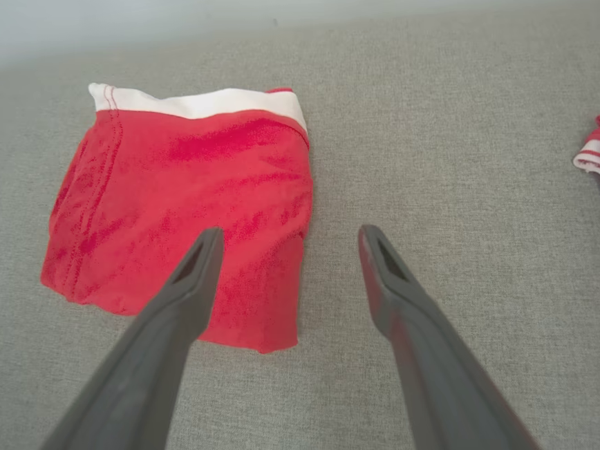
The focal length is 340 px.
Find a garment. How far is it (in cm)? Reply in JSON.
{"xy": [184, 208], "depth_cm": 20.8}
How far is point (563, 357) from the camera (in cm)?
18.4
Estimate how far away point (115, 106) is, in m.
0.229
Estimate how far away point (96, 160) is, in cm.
22.5
